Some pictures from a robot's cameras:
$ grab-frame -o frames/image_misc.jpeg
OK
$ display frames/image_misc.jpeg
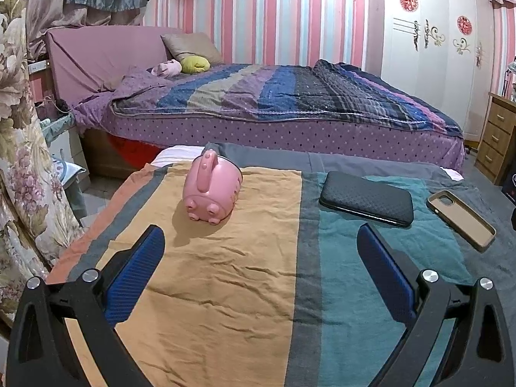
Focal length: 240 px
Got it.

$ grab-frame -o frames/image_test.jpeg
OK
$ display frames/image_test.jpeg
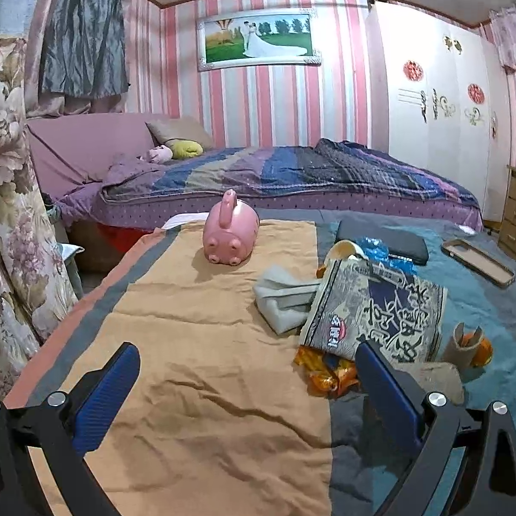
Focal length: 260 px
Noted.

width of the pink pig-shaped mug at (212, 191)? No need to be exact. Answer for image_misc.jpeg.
7 centimetres
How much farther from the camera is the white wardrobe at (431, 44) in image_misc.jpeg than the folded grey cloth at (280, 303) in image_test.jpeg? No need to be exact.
140 centimetres
